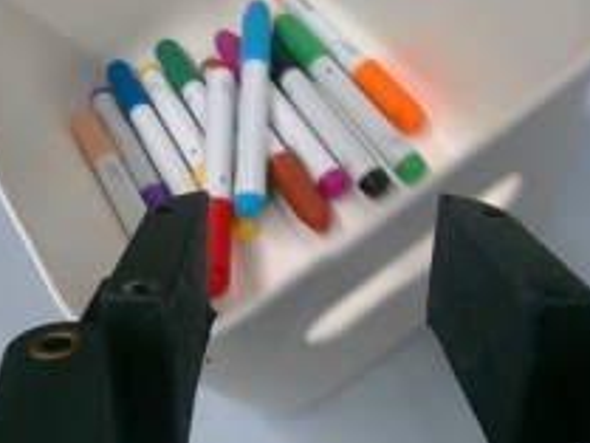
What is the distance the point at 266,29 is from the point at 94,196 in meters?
0.132

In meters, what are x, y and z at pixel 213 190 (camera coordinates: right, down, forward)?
(-0.041, -0.015, 0.300)

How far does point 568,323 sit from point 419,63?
0.258 meters

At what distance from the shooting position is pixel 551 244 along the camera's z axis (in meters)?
0.281

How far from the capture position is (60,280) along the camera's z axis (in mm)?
158

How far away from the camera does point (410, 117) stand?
304 millimetres

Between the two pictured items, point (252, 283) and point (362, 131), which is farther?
point (362, 131)

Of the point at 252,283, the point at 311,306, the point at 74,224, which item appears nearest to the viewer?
the point at 311,306

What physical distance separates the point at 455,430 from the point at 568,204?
11.5cm

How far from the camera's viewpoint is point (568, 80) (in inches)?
5.81

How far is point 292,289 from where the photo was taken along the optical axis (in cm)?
14.4

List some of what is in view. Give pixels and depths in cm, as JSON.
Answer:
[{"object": "heaped markers", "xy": [249, 125], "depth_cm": 30.9}]

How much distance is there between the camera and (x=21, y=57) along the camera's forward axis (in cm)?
30.1

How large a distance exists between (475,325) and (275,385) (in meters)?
0.130

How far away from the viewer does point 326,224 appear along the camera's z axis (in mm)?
294

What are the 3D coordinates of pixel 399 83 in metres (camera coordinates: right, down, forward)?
(0.054, -0.073, 0.323)

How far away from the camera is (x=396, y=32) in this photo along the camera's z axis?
12.39 inches

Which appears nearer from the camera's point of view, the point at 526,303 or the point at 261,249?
the point at 526,303
